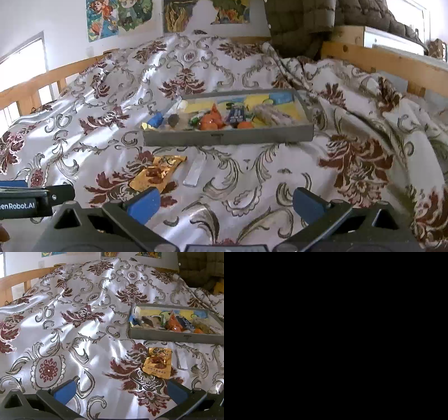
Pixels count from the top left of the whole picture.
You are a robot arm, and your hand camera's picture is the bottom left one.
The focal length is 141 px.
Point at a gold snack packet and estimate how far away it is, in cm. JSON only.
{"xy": [157, 363], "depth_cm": 31.1}
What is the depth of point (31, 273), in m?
0.579
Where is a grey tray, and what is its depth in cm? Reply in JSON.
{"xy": [180, 337], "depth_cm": 37.6}
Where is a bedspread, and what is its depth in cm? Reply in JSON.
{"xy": [82, 330], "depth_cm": 34.5}
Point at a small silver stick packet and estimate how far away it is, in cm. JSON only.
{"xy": [181, 359], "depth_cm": 32.8}
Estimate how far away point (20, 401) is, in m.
0.065
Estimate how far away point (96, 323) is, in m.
0.413
